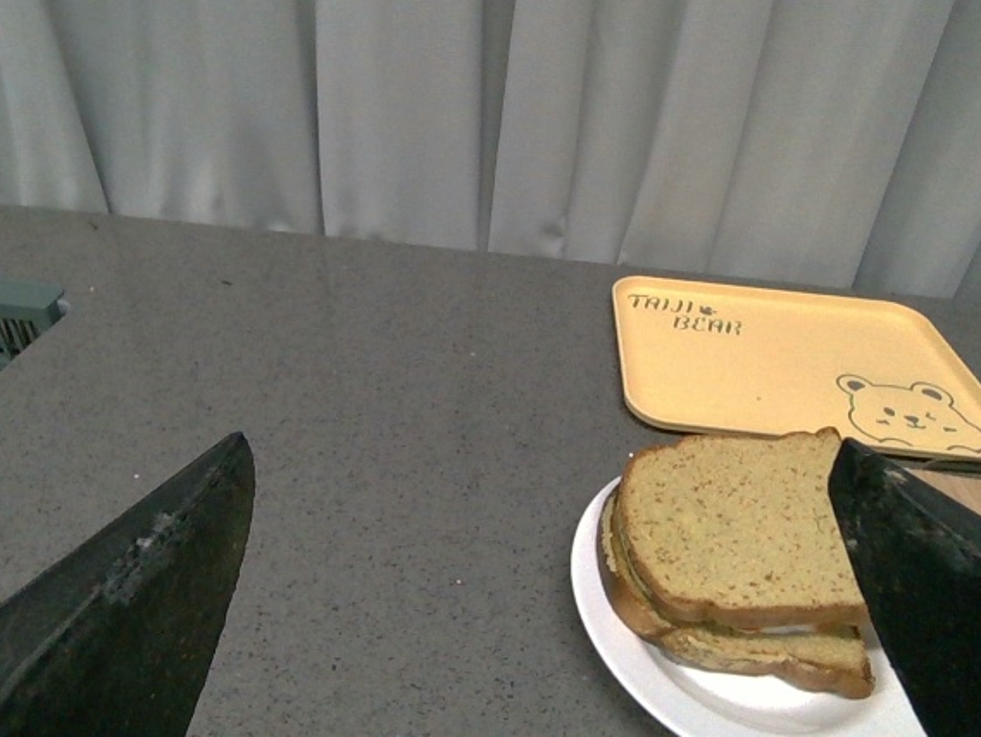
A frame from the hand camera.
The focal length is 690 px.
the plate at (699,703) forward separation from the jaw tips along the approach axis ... 11.4 cm
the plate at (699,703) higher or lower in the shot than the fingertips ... lower
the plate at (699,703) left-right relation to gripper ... right
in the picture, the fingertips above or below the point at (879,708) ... above
